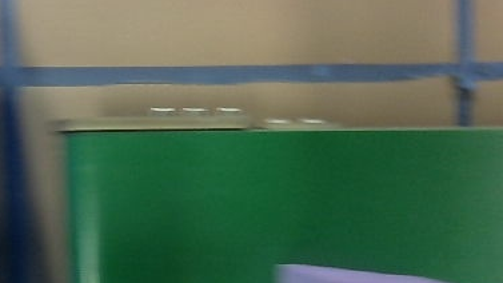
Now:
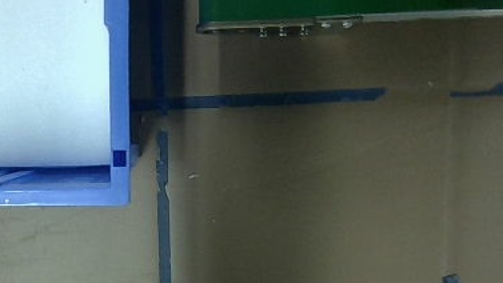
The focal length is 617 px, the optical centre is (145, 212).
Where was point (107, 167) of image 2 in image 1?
out of view
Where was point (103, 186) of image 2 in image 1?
out of view
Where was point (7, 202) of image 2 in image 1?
out of view
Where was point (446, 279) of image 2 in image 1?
out of view
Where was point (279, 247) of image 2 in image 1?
out of view
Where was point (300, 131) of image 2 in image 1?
out of view
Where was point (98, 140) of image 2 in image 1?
out of view
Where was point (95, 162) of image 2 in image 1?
out of view
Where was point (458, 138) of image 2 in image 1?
out of view
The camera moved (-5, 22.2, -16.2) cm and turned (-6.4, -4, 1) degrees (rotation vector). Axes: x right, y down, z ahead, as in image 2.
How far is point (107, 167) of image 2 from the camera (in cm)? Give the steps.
Same point in image 1: out of view, so can't triangulate
Depth by eye ≈ 49.5 cm
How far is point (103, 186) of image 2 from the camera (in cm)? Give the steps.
Same point in image 1: out of view, so can't triangulate
Depth by eye ≈ 40.6 cm
